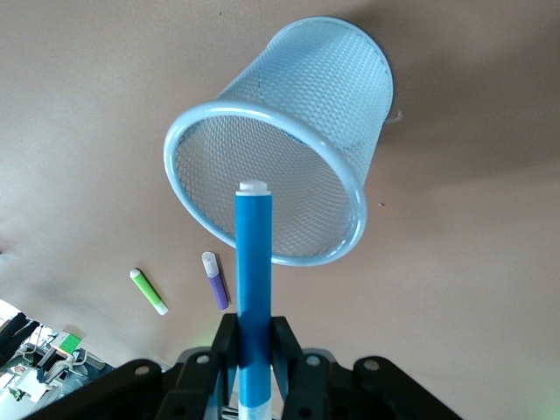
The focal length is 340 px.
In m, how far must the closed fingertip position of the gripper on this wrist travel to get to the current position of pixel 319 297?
0.233

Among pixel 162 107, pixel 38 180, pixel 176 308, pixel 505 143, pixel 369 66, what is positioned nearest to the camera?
pixel 369 66

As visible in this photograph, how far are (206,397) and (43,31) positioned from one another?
0.289 metres

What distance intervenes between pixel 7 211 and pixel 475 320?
0.690 meters

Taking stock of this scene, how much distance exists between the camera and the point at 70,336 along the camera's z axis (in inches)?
45.48

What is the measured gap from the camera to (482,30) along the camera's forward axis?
6.08 inches

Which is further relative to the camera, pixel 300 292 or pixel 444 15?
pixel 300 292

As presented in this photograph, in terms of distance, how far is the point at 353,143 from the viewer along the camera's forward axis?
128mm

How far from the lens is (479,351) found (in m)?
0.345

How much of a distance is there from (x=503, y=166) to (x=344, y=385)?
16.5 cm

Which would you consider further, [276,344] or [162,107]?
[162,107]

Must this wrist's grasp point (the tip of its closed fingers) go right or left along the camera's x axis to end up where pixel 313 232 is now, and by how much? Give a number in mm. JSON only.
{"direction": "right", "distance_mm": 27}

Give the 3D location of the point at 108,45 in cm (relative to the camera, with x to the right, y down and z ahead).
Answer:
(-12.3, -11.8, 23.8)

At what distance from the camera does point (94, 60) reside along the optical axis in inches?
9.96

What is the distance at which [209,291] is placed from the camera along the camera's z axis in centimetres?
49.1

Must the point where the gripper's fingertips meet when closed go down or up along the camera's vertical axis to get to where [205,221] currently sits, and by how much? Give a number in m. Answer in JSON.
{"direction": "up", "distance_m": 0.054}

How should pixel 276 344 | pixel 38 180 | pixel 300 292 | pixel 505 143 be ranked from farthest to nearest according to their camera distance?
pixel 38 180
pixel 300 292
pixel 505 143
pixel 276 344

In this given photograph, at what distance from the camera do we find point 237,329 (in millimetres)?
151

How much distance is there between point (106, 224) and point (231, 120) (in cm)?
35.4

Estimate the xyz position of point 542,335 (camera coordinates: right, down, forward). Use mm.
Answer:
(226, 108, 292)

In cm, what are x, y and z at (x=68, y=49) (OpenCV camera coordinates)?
(-16.2, -12.3, 25.4)

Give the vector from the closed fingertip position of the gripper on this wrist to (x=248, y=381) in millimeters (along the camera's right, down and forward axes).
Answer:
(-4, 14, -18)

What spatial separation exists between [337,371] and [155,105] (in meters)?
0.236

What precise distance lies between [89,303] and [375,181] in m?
0.828

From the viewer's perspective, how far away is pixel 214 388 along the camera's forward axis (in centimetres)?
10.4

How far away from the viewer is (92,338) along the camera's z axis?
45.61 inches

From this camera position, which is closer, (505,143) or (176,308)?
(505,143)
